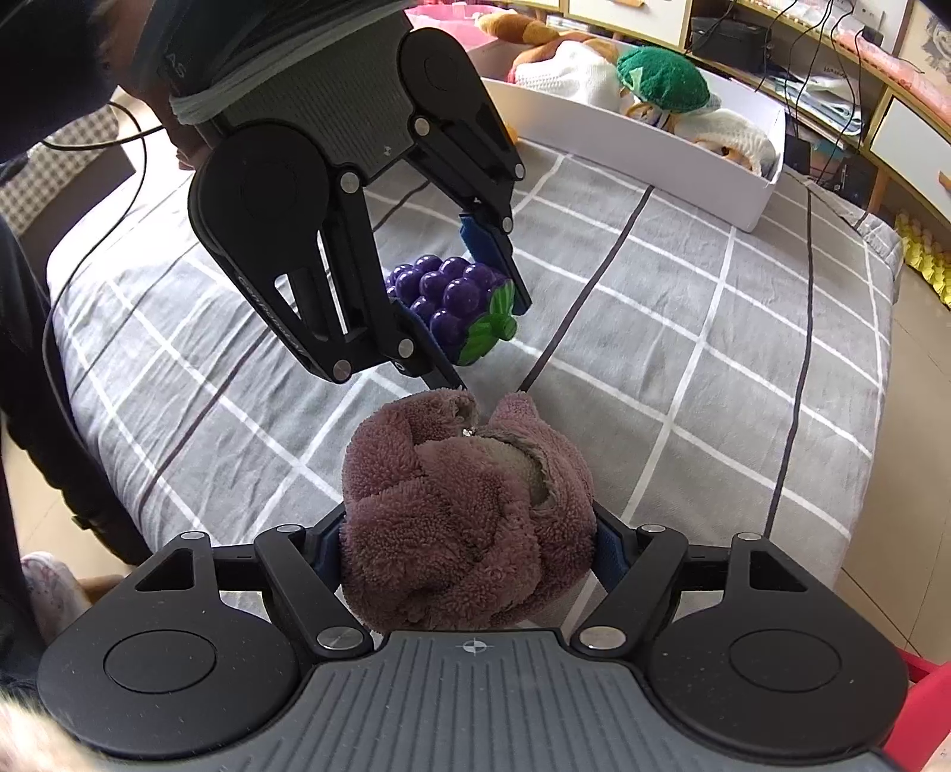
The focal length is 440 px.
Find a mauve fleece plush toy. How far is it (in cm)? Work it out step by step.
Pixel: (464, 517)
Endpoints: (345, 514), (594, 503)
Span in pixels = √((594 - 345)² + (514 - 503)²) = 249 px
True span ≈ 6.1 cm
Depth = focal length × true span / span in pixels = 440 × 6.1 / 249 = 10.8 cm
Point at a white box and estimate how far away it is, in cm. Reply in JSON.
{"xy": [642, 148], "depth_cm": 24.8}
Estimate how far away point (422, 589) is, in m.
0.095
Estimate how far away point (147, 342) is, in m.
0.211
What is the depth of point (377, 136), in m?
0.103
